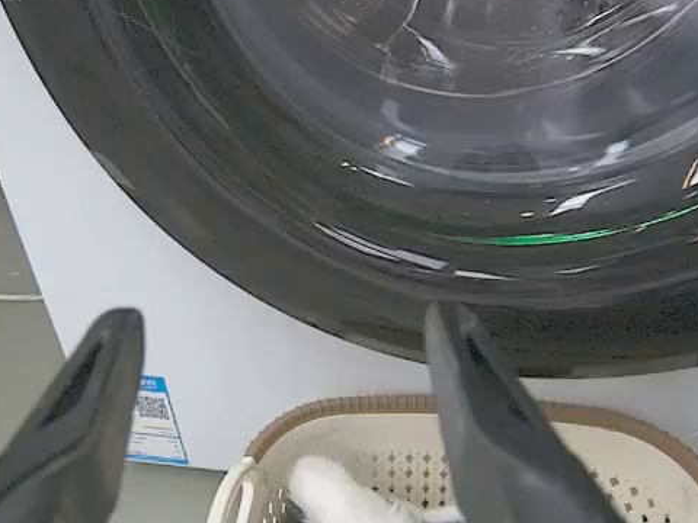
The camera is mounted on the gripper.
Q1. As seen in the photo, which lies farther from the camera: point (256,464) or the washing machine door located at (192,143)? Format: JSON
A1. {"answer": "point (256,464)"}

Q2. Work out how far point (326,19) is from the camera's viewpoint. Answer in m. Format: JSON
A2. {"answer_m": 0.386}

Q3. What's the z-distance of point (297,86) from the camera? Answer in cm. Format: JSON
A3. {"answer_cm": 39.9}

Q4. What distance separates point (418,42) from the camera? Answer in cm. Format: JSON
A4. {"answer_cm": 39.4}

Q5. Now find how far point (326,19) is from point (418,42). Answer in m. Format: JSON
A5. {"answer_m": 0.052}

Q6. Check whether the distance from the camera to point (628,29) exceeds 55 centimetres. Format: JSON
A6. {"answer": false}

